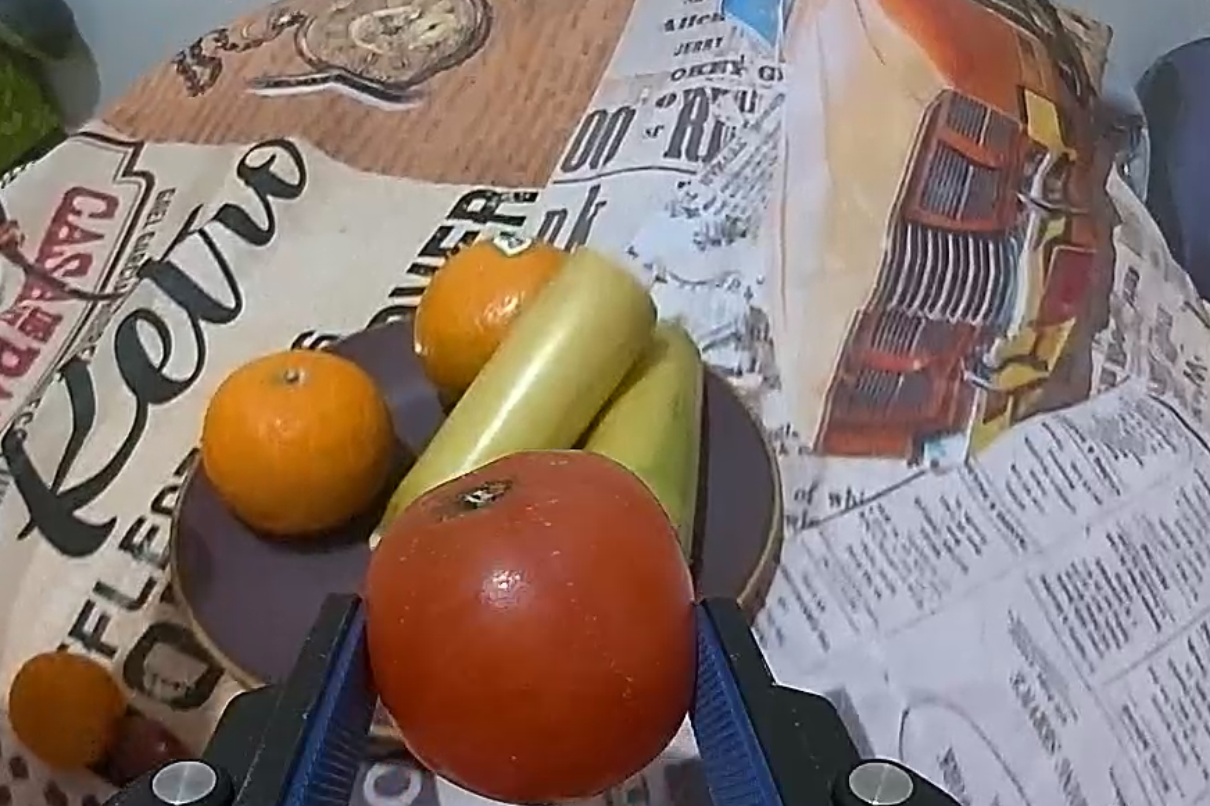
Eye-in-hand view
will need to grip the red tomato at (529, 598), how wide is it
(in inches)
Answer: about 1.7 inches
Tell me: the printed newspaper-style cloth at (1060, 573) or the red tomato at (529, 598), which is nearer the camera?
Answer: the red tomato
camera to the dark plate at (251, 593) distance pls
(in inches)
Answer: about 10.0 inches
